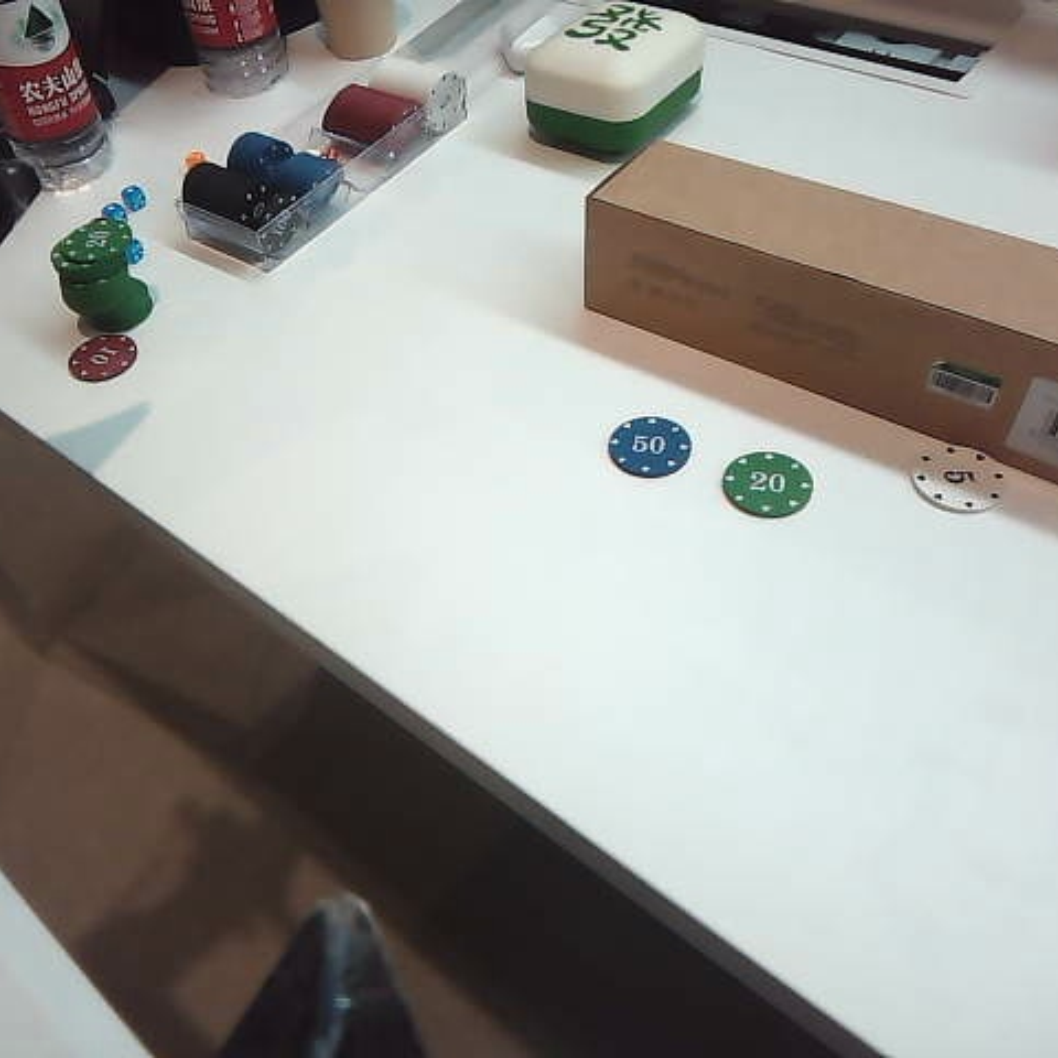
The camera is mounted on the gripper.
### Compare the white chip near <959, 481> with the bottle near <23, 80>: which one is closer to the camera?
the white chip

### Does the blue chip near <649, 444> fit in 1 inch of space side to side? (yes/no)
no

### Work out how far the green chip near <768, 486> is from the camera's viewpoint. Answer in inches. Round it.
18 inches

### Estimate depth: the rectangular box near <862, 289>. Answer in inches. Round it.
17 inches

